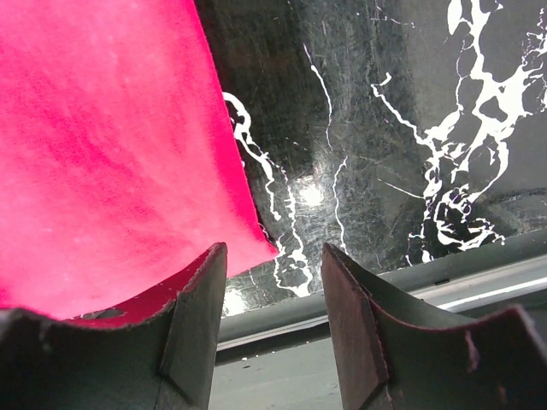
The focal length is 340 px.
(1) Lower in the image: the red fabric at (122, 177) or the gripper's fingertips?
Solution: the gripper's fingertips
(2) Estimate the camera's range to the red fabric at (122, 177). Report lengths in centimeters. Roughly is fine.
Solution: 17 centimetres
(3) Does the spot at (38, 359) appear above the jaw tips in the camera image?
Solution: no
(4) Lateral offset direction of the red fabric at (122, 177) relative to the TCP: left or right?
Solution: left
